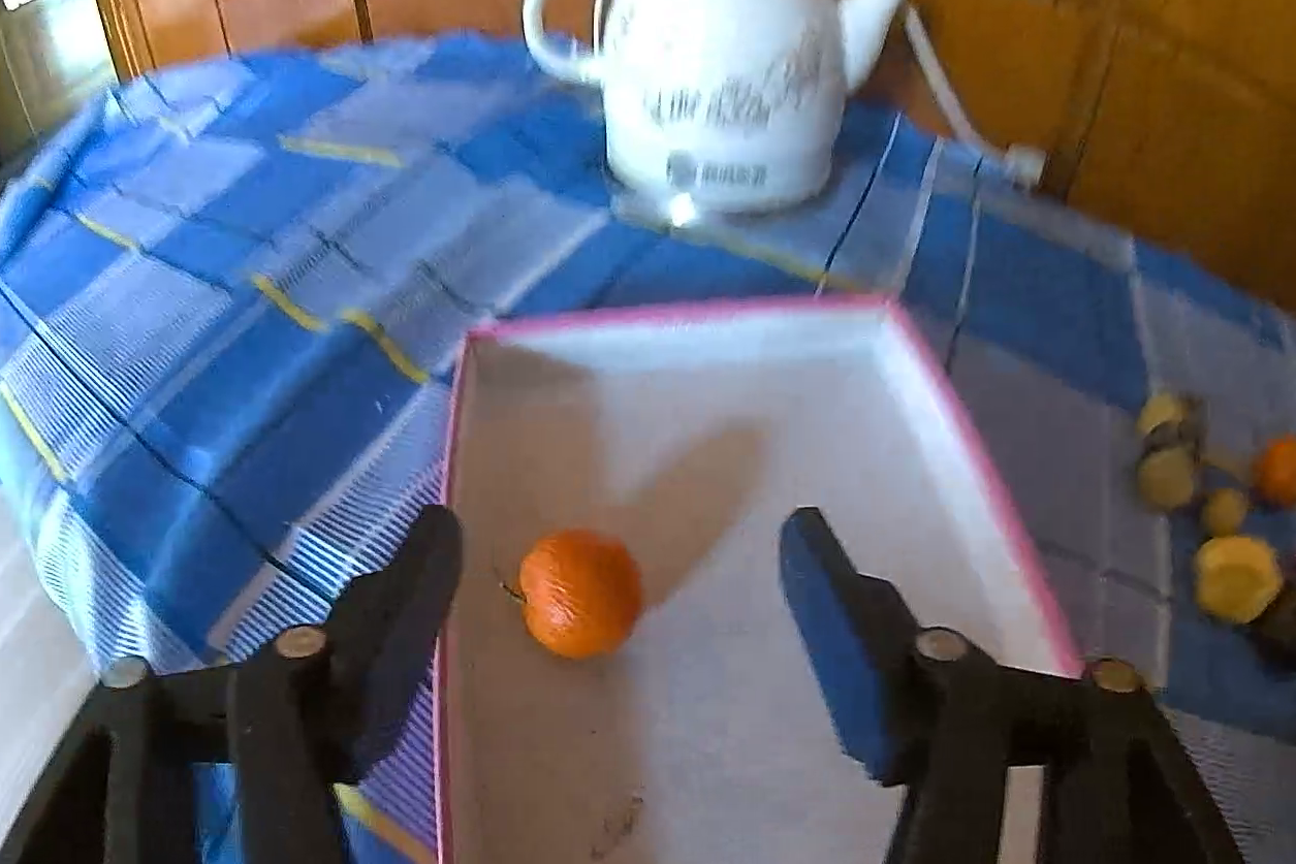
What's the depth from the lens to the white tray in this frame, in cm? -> 15.0
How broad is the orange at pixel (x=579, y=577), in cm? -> 3.4
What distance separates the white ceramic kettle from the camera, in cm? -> 30.3
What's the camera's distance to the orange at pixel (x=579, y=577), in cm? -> 16.5
